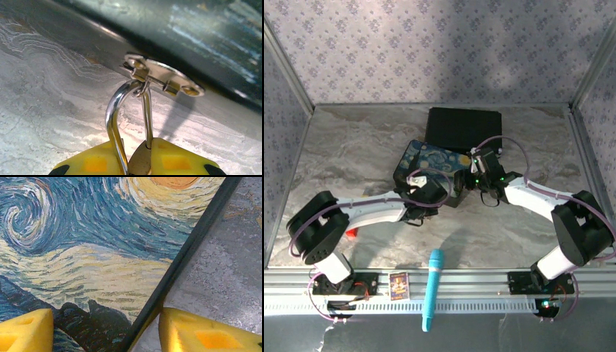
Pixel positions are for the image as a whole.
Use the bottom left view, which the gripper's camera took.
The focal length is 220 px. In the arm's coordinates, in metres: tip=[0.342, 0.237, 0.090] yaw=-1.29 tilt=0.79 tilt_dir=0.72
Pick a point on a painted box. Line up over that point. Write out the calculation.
Painted box: pixel (64, 212)
Spot straight below the gripper: (107, 320)
Offset right in the image: about -0.016 m
Offset up in the image: about 0.047 m
Image right, in the arm's axes = (cos(yaw), sin(yaw)) = (cos(-1.29), sin(-1.29)) = (0.277, -0.961)
Image up, in the arm's axes = (-sin(yaw), cos(yaw)) = (0.961, 0.277)
Move = offset right * image right + offset up * image up = -0.016 * (0.277, -0.961) + 0.047 * (0.961, 0.277) = (0.041, 0.028) m
Target = tip + move = (0.342, 0.237) + (0.041, 0.028) = (0.383, 0.265) m
Length of the move = sqrt(0.041^2 + 0.028^2) = 0.050 m
Lined up before moving (within 0.02 m)? 0.050 >= 0.02, so no
